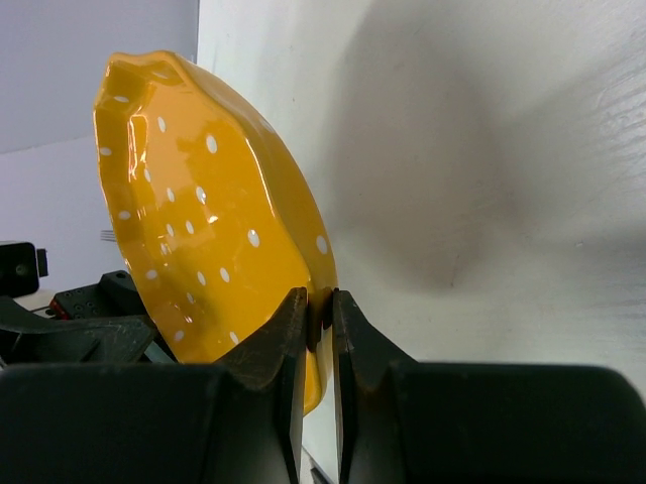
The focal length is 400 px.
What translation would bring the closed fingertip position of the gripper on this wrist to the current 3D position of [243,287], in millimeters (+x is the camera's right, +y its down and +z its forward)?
(-39, 3, 54)

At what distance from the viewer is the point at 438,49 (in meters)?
0.16

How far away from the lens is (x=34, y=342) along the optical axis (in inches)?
9.12

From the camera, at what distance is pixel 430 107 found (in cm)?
17.7

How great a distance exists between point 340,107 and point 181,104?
0.10 metres

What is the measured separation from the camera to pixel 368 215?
25.9 cm

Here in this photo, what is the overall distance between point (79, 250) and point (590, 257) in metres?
0.88

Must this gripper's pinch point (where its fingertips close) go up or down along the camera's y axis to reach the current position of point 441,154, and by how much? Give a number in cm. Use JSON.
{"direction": "up", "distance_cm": 6.0}

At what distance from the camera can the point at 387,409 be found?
0.04m

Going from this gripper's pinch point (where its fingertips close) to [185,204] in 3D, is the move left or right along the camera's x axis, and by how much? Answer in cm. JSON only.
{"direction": "left", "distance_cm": 7.4}

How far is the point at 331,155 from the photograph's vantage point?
0.28 metres

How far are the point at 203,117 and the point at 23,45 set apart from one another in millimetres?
556

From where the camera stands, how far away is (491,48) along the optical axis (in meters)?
0.14

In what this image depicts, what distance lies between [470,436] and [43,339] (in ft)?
0.88

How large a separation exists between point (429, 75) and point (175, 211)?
0.510 feet

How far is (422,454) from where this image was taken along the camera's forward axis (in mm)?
30

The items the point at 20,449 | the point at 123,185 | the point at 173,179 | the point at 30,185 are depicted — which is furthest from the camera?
the point at 30,185

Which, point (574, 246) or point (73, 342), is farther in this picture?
point (73, 342)

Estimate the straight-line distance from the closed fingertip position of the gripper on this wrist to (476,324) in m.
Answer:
0.09

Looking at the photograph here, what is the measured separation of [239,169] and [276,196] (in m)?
0.05

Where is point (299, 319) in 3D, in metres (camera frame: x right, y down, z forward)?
(-0.006, 0.022, 0.109)

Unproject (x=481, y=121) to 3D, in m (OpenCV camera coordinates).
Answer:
(0.063, -0.046, 0.153)

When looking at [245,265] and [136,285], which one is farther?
[136,285]

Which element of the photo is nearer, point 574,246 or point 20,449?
point 20,449

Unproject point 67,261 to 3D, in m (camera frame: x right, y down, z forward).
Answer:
(-0.503, 0.042, 0.784)

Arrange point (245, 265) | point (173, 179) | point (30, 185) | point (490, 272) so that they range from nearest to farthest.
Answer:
point (490, 272) < point (245, 265) < point (173, 179) < point (30, 185)

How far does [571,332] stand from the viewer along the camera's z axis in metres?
0.14
